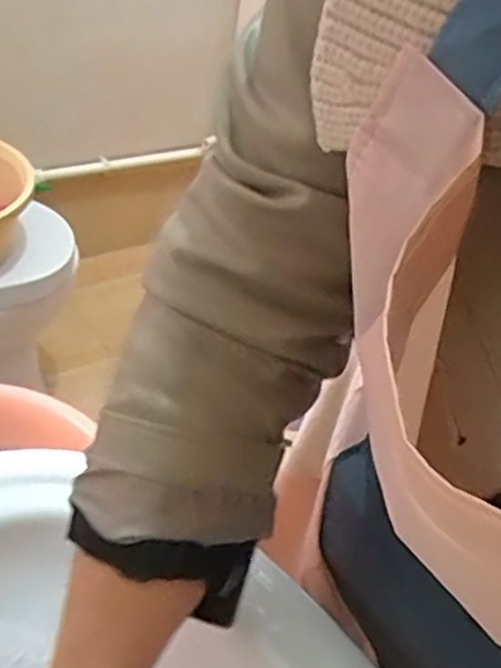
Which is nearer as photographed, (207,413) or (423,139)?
(423,139)

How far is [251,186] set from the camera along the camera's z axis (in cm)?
26.6

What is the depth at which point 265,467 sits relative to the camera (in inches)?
12.06

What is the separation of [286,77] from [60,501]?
27.2 centimetres

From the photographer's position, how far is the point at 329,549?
435 mm

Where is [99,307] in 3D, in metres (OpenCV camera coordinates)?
(-0.414, -0.067, 1.947)

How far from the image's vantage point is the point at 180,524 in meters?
0.285

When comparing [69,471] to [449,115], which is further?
[69,471]

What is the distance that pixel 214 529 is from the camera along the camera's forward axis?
29.5cm

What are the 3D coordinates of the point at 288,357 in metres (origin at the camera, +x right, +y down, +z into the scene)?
(0.015, 0.010, 0.298)

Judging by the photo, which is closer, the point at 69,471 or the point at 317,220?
the point at 317,220

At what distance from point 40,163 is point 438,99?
174.8cm

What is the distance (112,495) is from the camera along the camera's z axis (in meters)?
0.282

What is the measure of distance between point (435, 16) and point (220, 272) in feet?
0.386

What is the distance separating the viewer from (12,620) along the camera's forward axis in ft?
1.307

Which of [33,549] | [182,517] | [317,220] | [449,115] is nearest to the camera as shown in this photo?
[449,115]

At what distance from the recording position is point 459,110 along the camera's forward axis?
0.611 feet

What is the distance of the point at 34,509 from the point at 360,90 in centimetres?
29.9

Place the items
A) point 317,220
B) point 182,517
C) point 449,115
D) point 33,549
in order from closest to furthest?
point 449,115, point 317,220, point 182,517, point 33,549

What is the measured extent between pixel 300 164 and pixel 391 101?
0.056 m

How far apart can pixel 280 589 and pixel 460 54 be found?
1.166ft

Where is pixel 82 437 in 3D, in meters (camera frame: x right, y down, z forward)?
(-0.244, 0.151, 1.009)

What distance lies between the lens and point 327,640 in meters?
0.434
